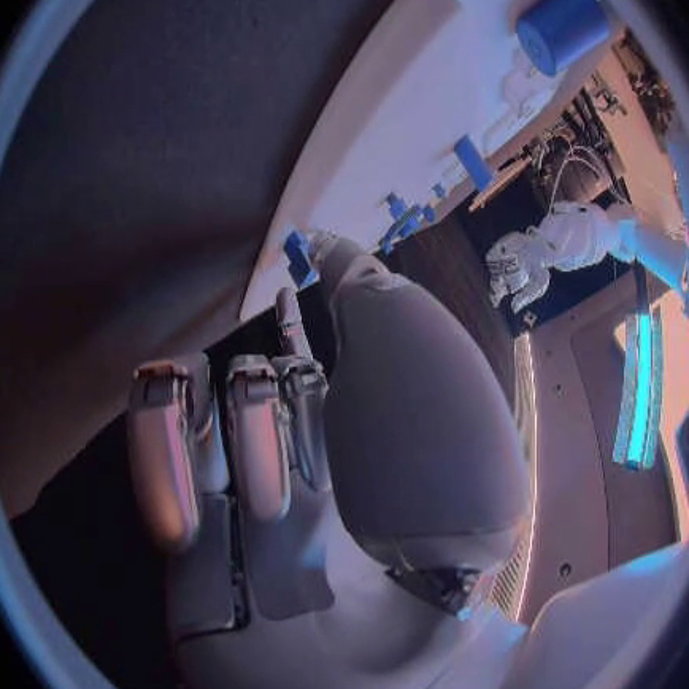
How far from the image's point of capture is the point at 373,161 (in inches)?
3.55

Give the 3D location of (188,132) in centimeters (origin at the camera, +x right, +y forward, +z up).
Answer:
(-4.8, 4.2, 5.1)

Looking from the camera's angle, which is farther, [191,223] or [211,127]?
[191,223]

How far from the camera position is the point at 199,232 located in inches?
3.11

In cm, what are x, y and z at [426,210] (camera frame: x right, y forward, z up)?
(13.8, 31.7, 18.1)

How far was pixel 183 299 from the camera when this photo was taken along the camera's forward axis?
10.7 centimetres

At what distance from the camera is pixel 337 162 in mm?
78

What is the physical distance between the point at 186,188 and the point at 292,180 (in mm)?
50

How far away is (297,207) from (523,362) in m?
2.681

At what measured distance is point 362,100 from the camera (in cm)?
5.8

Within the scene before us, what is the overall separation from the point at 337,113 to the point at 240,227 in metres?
0.065

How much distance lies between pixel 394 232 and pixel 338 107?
0.792 ft

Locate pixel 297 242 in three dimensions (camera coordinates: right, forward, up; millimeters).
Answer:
(-28, 120, 49)

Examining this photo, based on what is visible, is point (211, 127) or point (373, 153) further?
point (373, 153)

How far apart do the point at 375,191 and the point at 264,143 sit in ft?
0.264

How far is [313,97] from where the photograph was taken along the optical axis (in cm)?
5.9

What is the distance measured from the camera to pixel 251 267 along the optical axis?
0.136 meters

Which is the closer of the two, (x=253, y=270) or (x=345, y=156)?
(x=345, y=156)

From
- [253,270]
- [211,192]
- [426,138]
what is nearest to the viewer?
[211,192]

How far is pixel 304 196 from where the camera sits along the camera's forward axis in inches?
3.70

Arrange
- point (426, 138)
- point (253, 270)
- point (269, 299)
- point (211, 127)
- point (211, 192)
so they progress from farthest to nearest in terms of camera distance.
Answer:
point (269, 299) → point (253, 270) → point (426, 138) → point (211, 192) → point (211, 127)

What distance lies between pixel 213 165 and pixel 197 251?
1.61 inches

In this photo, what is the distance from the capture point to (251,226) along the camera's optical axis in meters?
0.102
